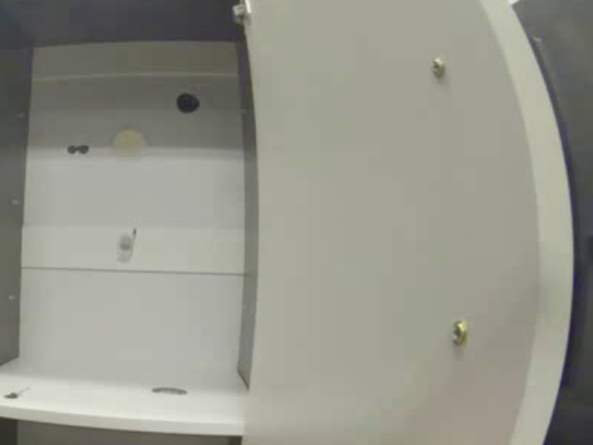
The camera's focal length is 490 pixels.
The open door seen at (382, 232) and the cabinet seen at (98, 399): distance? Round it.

Somewhere around 15 in.

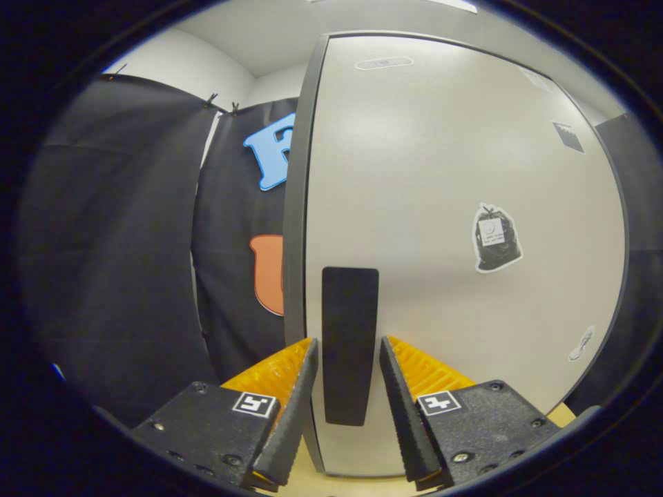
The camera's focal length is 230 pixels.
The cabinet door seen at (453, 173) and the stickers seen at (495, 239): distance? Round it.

Somewhere around 2 in.

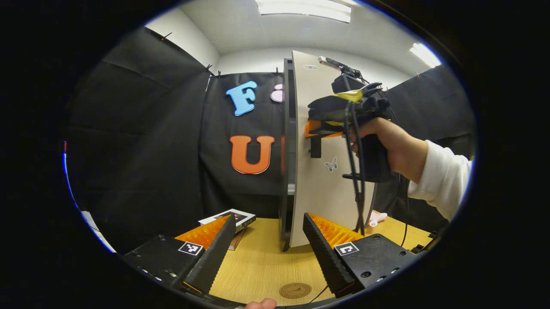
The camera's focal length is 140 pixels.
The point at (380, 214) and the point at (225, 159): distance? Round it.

Somewhere around 41 in.

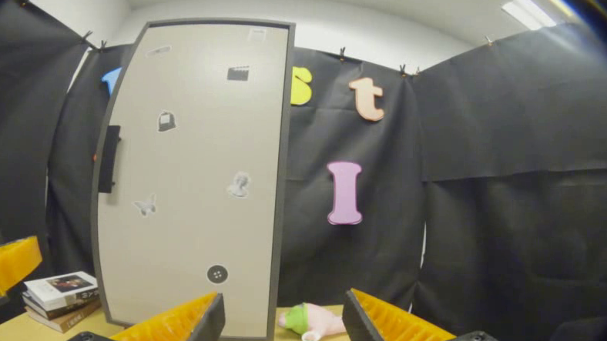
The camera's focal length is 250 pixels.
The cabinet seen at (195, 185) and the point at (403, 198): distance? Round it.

Somewhere around 37 in.

